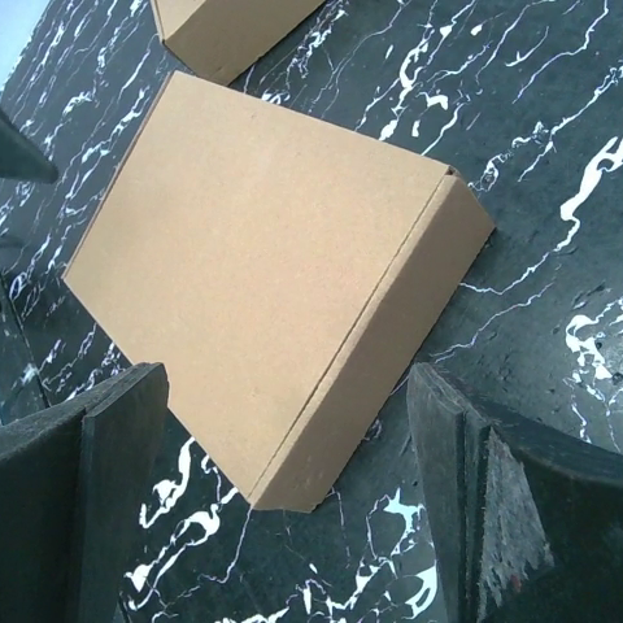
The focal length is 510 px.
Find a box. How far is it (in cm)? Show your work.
Location: (277, 253)
Opposite edges: (171, 411), (345, 129)
Size in the image = sqrt((345 - 171)^2 + (411 - 129)^2) = 331 px
Physical size ≈ 17.9 cm
Distance from the camera = focal length * physical size / size in the image = 510 * 17.9 / 331 = 27.6 cm
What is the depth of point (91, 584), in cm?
9.8
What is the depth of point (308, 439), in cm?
24.3
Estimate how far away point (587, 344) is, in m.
0.232
